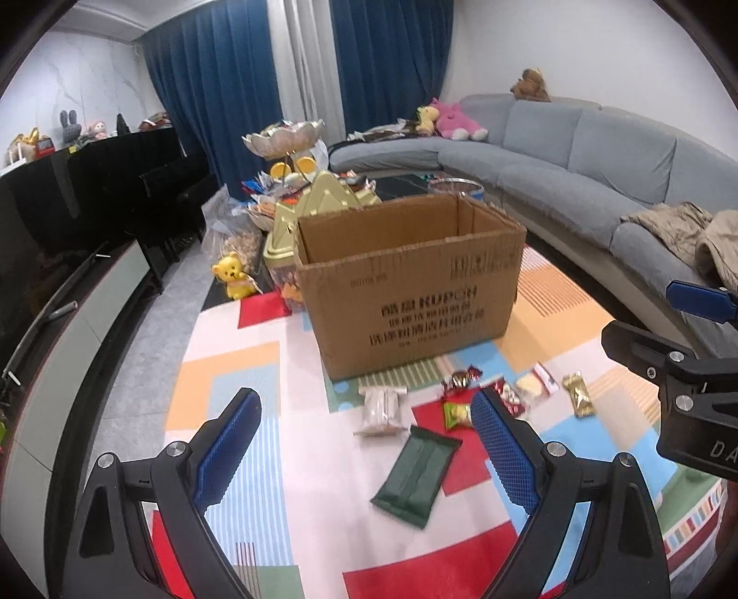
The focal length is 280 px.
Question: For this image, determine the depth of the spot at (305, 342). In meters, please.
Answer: 0.389

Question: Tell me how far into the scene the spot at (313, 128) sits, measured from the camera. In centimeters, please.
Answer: 51.9

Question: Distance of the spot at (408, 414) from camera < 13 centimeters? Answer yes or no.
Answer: No.

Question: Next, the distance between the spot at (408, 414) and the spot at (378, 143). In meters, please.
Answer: 2.035

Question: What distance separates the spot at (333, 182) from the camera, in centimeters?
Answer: 37.2

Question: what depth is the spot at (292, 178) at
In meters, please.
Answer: 0.869

